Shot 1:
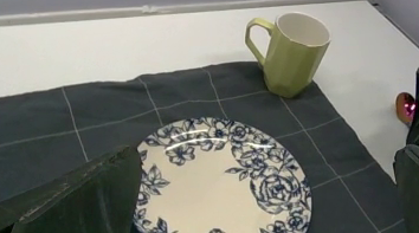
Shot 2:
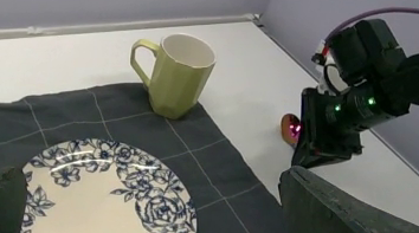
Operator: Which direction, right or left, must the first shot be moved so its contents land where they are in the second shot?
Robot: left
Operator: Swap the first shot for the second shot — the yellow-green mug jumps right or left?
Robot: left
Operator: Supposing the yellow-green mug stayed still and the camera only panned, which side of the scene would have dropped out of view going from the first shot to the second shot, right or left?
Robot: left
